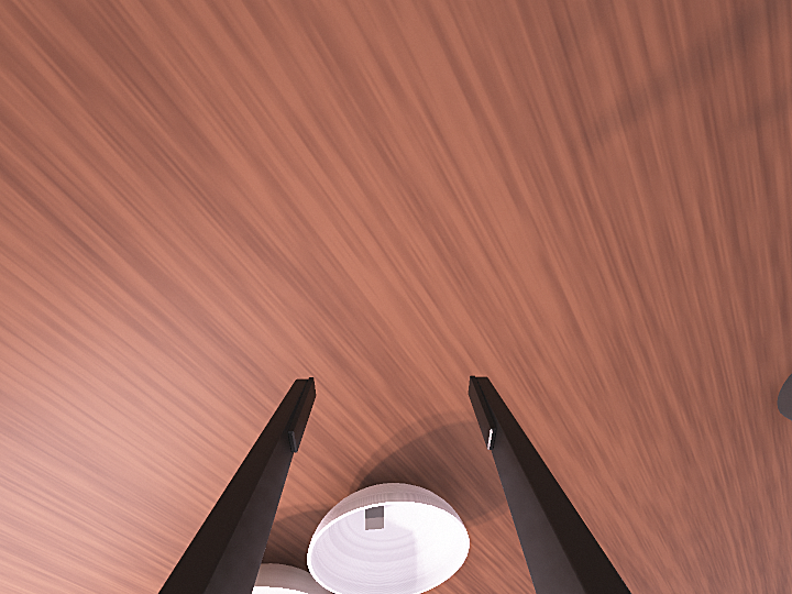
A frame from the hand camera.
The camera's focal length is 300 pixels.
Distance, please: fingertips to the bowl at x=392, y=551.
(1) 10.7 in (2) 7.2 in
1
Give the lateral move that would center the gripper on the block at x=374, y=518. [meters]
0.016 m to the left
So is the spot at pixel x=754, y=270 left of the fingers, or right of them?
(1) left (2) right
2
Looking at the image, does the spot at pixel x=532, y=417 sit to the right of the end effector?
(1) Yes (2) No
1
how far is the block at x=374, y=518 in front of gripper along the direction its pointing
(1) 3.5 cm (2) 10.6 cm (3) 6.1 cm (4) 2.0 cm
3
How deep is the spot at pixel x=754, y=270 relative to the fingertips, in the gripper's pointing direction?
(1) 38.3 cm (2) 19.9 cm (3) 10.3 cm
3
